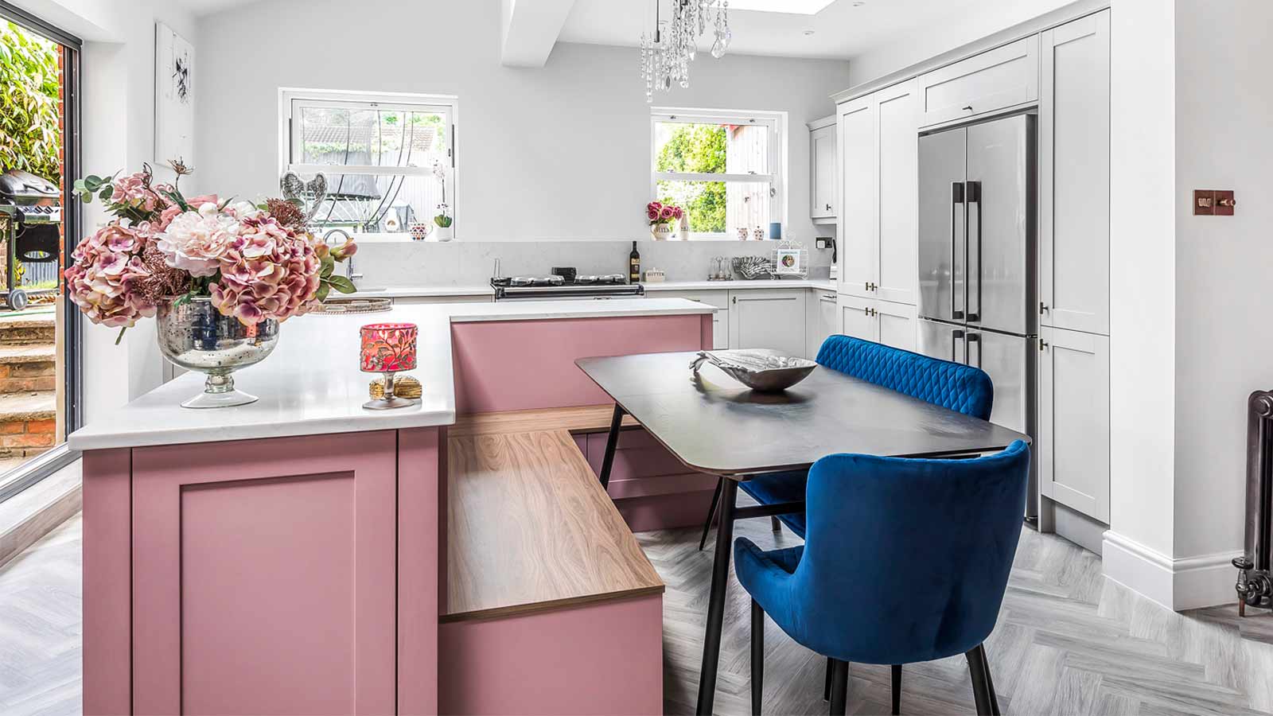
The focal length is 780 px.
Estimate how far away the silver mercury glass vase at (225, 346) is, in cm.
135.4
